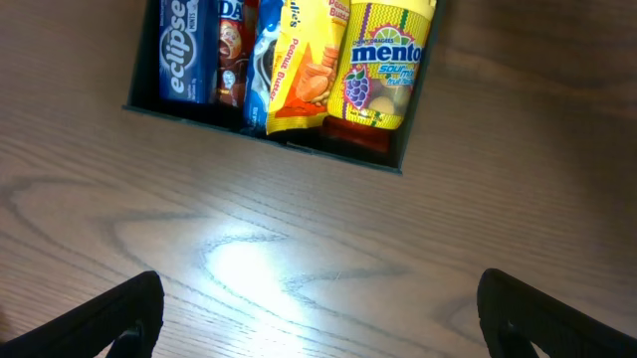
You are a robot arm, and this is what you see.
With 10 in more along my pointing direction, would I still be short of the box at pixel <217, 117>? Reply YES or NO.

NO

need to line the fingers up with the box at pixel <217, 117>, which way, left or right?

left

